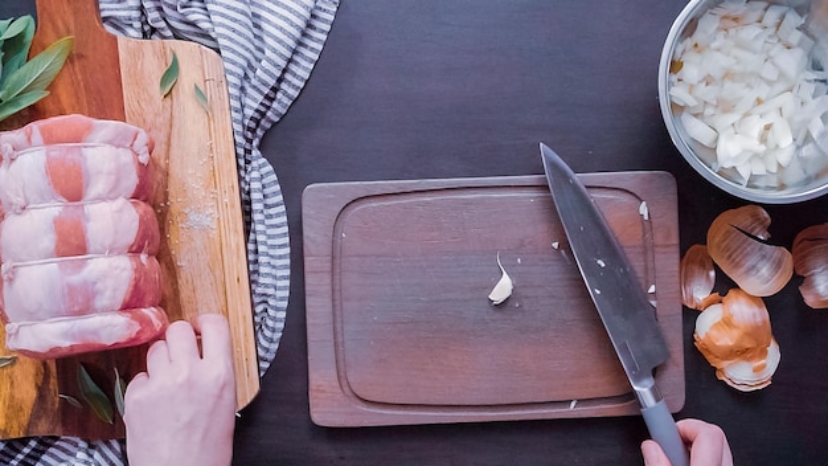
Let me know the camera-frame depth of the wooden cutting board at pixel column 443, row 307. Around 94 cm
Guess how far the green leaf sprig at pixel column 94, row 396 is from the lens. Around 90 cm
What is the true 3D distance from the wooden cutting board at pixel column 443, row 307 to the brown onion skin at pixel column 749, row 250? Around 24 cm
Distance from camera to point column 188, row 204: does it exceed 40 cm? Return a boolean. True
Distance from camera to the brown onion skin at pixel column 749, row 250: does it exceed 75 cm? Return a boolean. True
